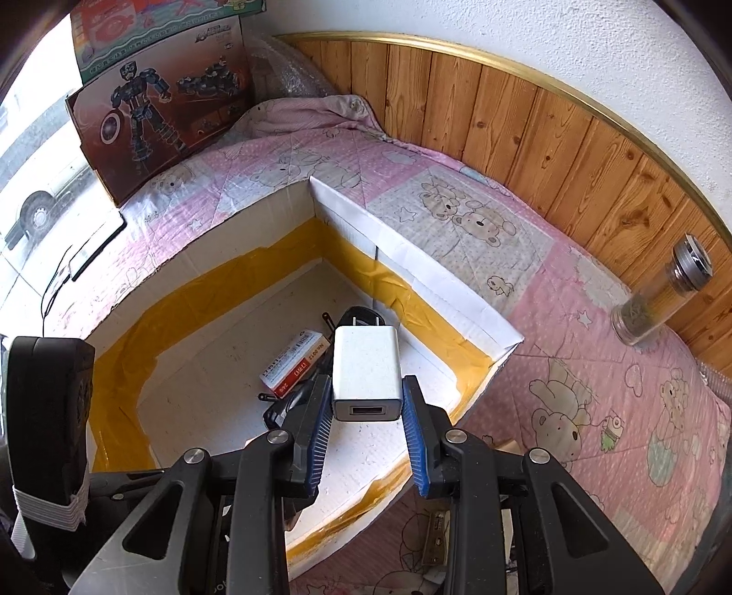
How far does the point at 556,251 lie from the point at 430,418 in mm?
401

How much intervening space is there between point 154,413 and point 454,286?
1.063ft

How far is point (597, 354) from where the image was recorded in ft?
0.895

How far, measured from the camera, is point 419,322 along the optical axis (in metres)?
0.240

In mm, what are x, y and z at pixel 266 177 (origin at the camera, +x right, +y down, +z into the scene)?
(-175, -233, 433)

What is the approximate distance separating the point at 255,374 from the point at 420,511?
20.6cm

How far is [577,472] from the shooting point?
0.203 meters

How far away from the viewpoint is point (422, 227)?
370 mm

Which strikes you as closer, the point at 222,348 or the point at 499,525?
the point at 499,525

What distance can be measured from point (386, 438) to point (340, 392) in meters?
0.153

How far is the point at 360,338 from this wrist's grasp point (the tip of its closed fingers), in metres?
0.024

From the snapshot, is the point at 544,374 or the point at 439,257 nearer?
the point at 544,374

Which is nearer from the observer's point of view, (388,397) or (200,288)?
(388,397)

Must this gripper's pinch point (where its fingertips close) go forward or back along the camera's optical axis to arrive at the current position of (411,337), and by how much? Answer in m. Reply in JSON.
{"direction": "forward", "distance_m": 0.141}

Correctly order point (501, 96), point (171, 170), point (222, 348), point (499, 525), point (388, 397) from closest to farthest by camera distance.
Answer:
point (499, 525)
point (388, 397)
point (222, 348)
point (501, 96)
point (171, 170)

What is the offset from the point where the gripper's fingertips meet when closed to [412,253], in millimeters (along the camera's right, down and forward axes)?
(31, -75, 60)

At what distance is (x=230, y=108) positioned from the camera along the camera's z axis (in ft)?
1.693

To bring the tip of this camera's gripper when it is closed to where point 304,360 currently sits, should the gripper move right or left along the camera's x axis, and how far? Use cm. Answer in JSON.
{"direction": "left", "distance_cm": 5.5}

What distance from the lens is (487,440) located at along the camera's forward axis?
9.14 inches

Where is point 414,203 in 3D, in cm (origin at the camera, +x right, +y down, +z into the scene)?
(7.2, -15.9, 39.6)

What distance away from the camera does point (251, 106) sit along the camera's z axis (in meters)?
0.553

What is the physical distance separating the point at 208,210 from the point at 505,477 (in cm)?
49.5

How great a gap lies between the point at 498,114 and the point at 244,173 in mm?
454

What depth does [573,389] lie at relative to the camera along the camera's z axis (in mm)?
252

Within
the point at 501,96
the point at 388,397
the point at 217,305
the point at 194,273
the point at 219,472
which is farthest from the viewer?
the point at 501,96

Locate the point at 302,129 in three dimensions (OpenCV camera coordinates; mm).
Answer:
(-133, -380, 492)

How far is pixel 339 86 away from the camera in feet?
1.551
